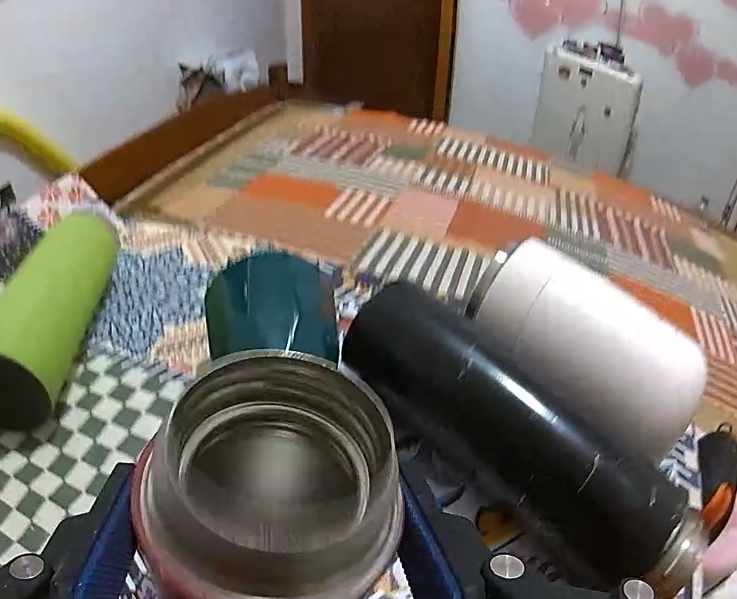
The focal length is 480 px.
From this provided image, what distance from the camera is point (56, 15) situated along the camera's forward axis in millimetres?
1053

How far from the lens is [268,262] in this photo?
0.245 meters

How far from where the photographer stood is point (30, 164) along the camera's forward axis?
115.5 centimetres

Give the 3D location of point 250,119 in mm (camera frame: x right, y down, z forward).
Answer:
(-297, -495, 1204)

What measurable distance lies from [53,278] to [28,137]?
1233 millimetres

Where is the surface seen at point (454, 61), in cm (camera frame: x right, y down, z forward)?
(42.7, -104.7, 191.1)

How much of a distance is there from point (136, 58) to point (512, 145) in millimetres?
1335

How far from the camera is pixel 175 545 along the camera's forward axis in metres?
0.074

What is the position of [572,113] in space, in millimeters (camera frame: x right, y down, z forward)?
(763, -676, 1529)

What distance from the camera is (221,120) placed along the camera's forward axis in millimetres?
1104

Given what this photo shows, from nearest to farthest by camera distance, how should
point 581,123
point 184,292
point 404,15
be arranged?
point 184,292, point 581,123, point 404,15

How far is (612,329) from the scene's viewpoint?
221 millimetres

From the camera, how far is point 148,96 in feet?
5.285

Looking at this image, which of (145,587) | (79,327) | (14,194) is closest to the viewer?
(145,587)

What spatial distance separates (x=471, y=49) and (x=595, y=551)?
210.2cm

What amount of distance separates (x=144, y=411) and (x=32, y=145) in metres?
1.325

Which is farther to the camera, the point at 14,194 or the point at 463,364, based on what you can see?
the point at 14,194

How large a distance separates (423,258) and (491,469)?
558 mm

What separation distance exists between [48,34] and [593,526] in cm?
164.0

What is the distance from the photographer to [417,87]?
2.556 metres

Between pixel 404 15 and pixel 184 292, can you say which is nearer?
pixel 184 292

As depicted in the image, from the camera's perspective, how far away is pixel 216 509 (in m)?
0.076

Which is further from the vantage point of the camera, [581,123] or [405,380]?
[581,123]
